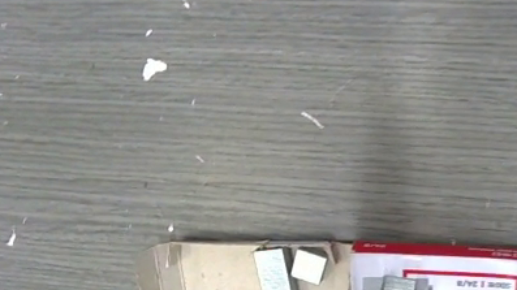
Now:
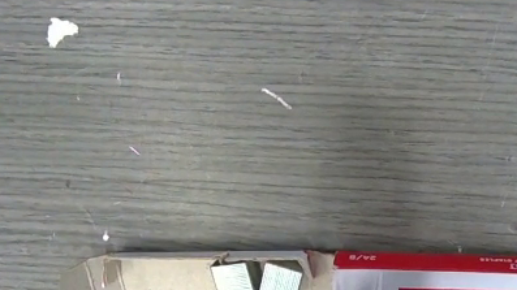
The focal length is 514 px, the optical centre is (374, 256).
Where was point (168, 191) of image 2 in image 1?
[224, 192]
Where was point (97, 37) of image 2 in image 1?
[179, 72]
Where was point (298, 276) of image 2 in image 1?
[323, 261]
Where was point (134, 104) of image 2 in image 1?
[203, 123]
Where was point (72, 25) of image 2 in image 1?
[162, 64]
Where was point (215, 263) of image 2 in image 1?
[257, 249]
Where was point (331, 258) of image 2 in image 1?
[350, 246]
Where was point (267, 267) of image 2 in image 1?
[298, 253]
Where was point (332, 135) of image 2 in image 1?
[354, 149]
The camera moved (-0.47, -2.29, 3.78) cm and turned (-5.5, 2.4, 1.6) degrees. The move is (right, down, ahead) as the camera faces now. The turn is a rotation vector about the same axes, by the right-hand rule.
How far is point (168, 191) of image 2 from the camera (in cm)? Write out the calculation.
Same point in image 1: (224, 192)
Lens distortion: small
Corrected for the turn = (224, 192) rotated by (5.5, -2.4, -1.6) degrees = (195, 145)
Parallax in y = 145 - 191 = -46 px
Pixels from centre = 145 - 256 = -111 px
Depth = (focal length * move down - pixels from centre * move ahead) / parallax = (514 * (-2.29) - (-111) * 3.78) / (-46) = (-1177.06 - (-419.58)) / (-46) = -757.48 / (-46) = 16.5 cm
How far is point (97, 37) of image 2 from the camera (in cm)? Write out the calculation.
Same point in image 1: (179, 72)
Lens distortion: small
Corrected for the turn = (179, 72) rotated by (5.5, -2.4, -1.6) degrees = (139, 17)
Parallax in x = 139 - 97 = 42 px
Pixels from centre = 139 - 374 = -235 px
Depth = (focal length * move right - pixels from centre * move ahead) / parallax = (514 * (-0.47) - (-235) * 3.78) / 42 = (-241.58 - (-888.3)) / 42 = 646.72 / 42 = 15.4 cm
